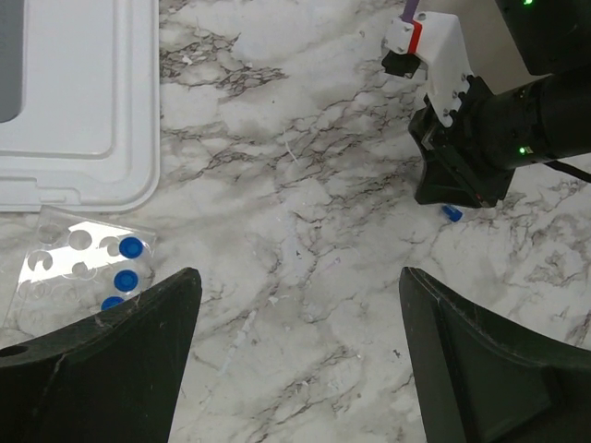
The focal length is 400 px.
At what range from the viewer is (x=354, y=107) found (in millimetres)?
401

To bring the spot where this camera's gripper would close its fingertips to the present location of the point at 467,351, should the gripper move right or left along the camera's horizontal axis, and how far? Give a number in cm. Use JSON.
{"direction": "right", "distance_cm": 3.5}

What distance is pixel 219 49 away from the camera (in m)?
0.367

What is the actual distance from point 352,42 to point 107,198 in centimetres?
28.1

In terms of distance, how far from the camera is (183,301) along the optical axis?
13.0 centimetres

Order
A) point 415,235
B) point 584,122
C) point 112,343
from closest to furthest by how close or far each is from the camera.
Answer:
point 112,343
point 584,122
point 415,235

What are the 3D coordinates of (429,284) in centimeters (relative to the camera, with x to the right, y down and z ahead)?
(4.1, 1.9, 11.9)

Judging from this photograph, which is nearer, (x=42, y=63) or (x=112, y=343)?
(x=112, y=343)

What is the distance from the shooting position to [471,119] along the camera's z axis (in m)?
0.287

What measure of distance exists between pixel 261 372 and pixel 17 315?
18.3cm

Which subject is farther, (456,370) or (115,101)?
(115,101)

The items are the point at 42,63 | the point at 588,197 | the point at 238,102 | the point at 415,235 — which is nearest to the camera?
the point at 42,63

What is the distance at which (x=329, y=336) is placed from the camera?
356mm

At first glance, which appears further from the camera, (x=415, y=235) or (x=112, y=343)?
(x=415, y=235)

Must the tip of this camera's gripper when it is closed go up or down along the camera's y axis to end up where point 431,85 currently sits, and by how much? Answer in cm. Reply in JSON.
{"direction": "up", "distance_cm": 11.7}

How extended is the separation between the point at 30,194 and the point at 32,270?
0.181ft

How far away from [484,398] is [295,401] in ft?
0.954

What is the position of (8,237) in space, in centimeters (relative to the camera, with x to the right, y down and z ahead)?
(-20.5, 1.2, 29.7)

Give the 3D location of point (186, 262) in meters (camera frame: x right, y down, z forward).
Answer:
(-0.087, 0.034, 0.330)

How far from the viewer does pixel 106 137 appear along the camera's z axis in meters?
0.314

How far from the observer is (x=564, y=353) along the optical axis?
68 mm

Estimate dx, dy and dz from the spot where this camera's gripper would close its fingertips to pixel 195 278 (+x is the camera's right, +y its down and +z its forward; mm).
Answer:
(-38, -1, -6)

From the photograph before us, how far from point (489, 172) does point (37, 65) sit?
0.349 m

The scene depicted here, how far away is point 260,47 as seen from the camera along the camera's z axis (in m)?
0.380

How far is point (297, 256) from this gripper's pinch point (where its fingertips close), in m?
0.211

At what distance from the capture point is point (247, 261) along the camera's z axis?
345 mm

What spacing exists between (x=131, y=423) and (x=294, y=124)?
1.045 ft
